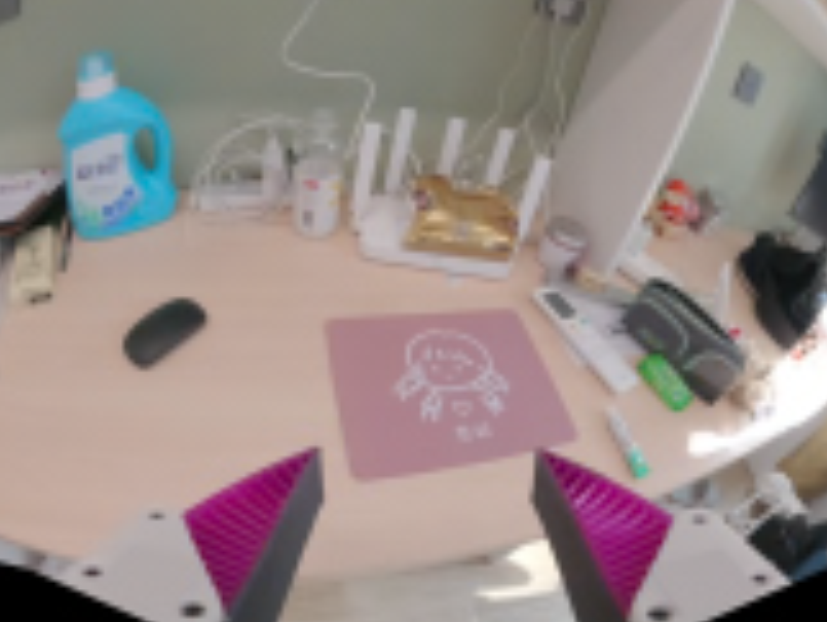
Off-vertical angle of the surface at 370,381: 88°
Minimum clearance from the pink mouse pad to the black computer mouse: 0.151 metres
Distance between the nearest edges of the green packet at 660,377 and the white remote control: 0.015 metres
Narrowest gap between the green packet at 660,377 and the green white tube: 0.094 metres
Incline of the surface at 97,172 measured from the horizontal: 86°
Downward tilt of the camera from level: 44°
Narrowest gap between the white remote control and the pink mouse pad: 0.039 metres
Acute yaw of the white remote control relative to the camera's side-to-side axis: 58°
